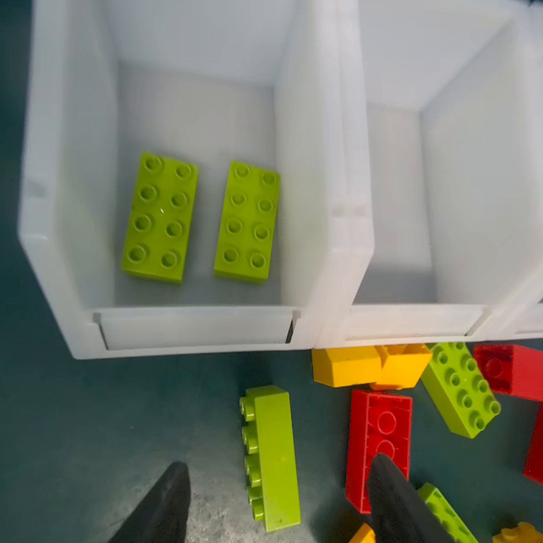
the square yellow-orange brick at (x=345, y=366) depth	174 mm
fingertip-to-small lime green brick at (x=242, y=261) distance	108 mm
sideways offset of the square yellow-orange brick at (x=345, y=366) from fingertips	right by 43 mm
